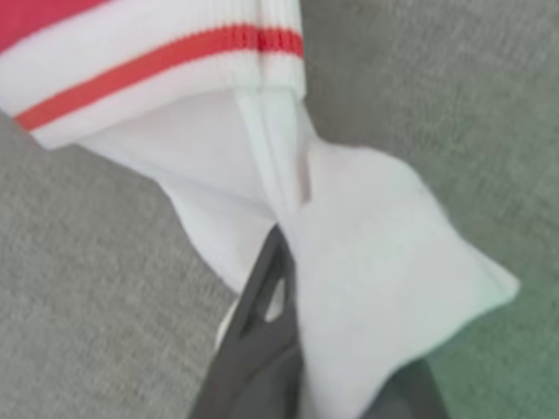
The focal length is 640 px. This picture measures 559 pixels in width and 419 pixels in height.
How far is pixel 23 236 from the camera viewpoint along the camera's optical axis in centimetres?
14.4

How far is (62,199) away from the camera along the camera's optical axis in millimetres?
139

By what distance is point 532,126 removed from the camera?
107 mm

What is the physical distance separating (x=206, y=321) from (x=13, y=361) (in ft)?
0.168

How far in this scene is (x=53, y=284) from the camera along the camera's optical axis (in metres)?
0.143

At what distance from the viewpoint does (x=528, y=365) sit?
4.42 inches

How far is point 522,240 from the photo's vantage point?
110 mm

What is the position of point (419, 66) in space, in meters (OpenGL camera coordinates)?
(0.025, 0.025, -0.112)

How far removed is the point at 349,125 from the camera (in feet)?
0.383

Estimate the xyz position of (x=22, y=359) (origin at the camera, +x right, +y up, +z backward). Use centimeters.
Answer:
(-5.7, -3.3, -15.0)

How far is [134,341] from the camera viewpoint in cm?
13.8

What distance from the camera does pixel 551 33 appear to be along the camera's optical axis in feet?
0.344

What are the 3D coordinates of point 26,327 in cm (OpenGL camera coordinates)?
(-5.6, -2.6, -14.8)
